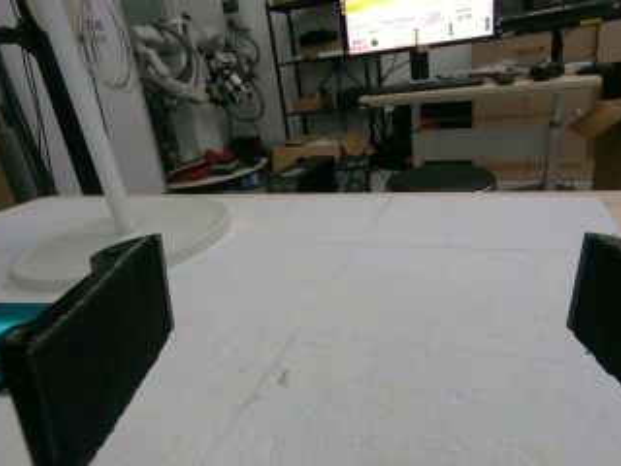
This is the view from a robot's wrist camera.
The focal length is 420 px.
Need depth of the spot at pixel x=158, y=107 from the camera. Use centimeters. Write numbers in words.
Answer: two hundred eighty centimetres
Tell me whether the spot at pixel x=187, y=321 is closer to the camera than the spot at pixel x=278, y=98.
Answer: yes
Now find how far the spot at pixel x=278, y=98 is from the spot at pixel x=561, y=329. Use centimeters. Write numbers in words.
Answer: three hundred forty centimetres
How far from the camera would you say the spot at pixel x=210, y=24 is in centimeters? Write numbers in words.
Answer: three hundred eighteen centimetres
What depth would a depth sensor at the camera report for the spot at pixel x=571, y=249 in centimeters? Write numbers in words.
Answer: thirty centimetres
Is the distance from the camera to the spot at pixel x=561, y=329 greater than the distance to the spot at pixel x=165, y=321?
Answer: yes
